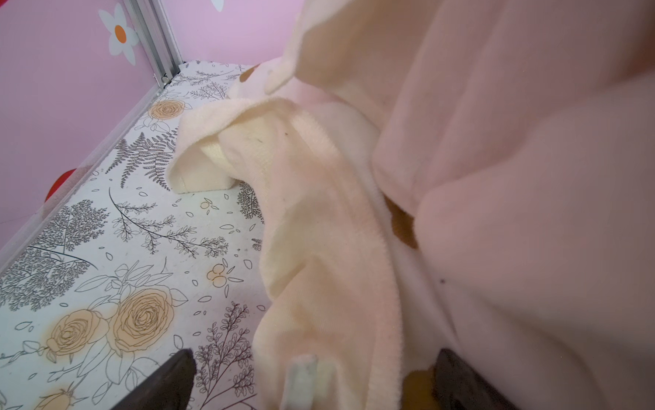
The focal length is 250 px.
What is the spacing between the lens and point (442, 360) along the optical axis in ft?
0.284

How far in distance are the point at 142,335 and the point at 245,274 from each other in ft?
0.225

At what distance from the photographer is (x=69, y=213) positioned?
199 millimetres

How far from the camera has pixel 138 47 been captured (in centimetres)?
34.1

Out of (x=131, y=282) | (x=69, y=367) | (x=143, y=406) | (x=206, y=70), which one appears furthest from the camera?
(x=206, y=70)

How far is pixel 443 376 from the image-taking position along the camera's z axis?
0.280 ft

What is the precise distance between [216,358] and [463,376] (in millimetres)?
131

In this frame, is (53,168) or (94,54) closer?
(53,168)

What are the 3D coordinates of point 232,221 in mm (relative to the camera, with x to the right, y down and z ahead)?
(-78, 13, 199)

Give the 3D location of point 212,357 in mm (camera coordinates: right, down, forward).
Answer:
(-68, 85, 141)

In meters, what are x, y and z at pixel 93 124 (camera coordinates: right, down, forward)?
(-0.279, -0.090, 0.289)

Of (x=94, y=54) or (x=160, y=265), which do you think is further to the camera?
(x=94, y=54)

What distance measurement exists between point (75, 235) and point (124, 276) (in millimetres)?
62

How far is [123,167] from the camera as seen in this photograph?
23.2 cm

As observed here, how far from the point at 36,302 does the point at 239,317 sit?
0.137 metres

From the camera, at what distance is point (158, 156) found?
0.242 meters

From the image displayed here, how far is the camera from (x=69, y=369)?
0.133 metres

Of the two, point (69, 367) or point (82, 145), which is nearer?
point (69, 367)

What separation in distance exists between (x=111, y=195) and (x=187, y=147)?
0.106 metres

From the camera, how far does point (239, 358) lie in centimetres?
14.1

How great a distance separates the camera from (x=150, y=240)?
0.185 m

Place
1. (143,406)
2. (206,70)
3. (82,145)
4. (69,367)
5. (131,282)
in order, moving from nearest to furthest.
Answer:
(143,406) < (69,367) < (131,282) < (82,145) < (206,70)

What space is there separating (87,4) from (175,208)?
269 millimetres
